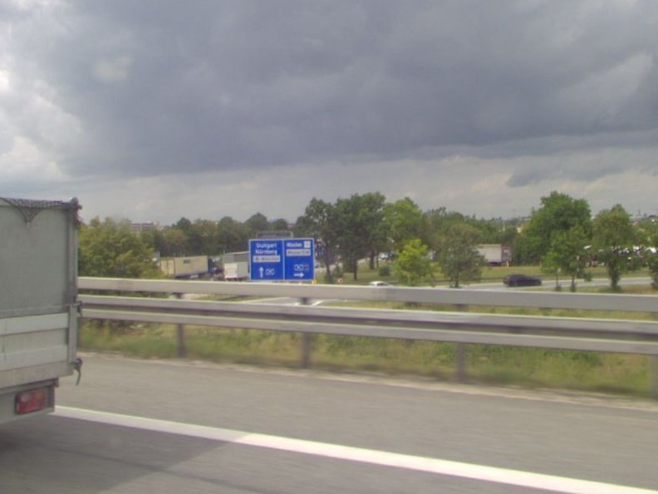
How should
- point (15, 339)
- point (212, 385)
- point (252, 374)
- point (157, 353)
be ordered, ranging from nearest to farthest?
point (15, 339)
point (212, 385)
point (252, 374)
point (157, 353)

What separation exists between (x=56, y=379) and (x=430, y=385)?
4.64 m

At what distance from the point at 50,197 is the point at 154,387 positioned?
365cm

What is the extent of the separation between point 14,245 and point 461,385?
5.30 metres

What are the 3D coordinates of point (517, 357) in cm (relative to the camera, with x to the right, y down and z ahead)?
(223, 127, 982)

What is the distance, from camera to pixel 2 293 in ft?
16.2

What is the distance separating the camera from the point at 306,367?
390 inches

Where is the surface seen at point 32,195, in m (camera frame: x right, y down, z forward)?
(-1.88, -0.31, 5.10)

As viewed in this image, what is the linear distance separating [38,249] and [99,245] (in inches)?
23.7

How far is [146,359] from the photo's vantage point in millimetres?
10989

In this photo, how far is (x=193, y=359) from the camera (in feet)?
35.0

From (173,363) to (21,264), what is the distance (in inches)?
225

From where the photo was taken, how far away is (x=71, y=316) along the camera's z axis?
17.9ft

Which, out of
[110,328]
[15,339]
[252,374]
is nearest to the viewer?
[15,339]

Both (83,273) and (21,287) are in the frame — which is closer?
(21,287)

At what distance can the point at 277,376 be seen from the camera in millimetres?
9067

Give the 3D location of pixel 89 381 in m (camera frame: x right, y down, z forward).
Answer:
(-1.66, 0.89, 5.59)

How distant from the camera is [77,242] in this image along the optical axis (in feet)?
18.1

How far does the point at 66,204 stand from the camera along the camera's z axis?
17.6 feet

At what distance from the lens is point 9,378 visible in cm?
495

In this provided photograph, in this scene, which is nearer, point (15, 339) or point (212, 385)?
point (15, 339)

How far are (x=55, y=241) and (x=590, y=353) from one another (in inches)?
205

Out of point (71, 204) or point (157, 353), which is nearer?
point (71, 204)
